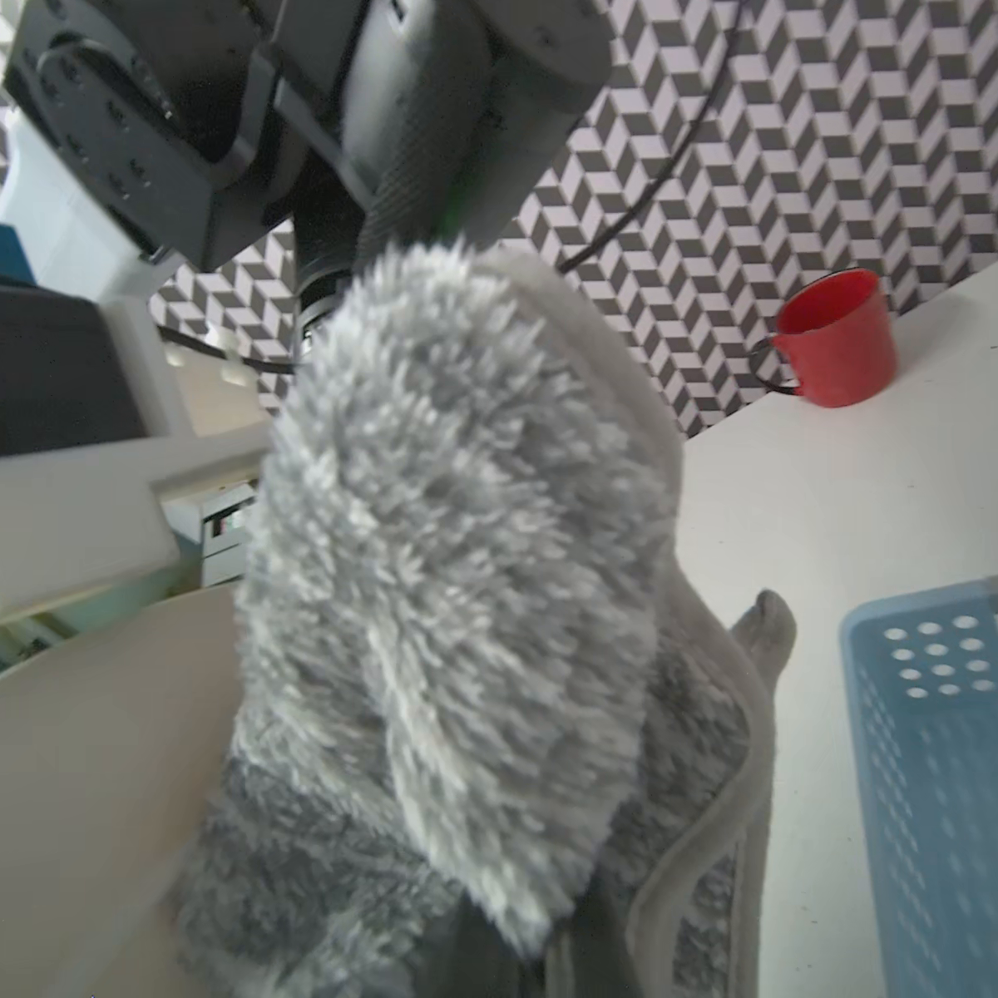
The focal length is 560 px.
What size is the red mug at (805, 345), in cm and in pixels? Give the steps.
Actual span ≈ 14.1 cm
Opposite edges: (748, 357), (890, 329)
Span in the image = sqrt((890 - 748)^2 + (357 - 329)^2) = 145 px
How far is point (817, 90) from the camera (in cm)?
48.4
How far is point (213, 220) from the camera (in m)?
0.166
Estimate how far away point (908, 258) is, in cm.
54.9
